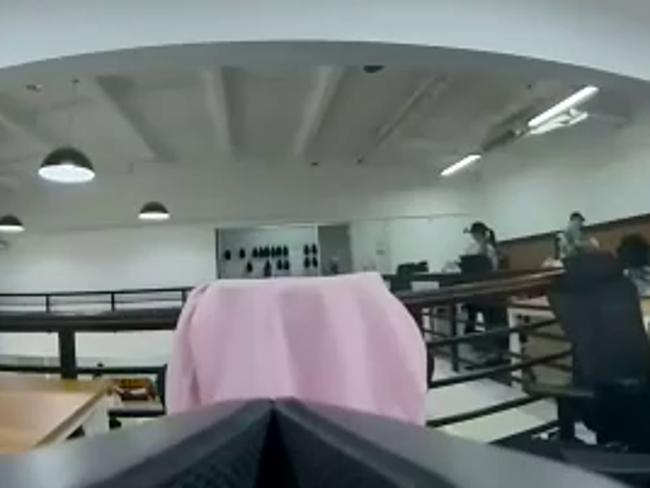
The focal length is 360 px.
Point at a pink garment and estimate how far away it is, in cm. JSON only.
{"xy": [299, 343], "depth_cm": 52.9}
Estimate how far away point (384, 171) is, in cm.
645.2
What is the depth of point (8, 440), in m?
0.673
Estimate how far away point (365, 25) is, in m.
1.681
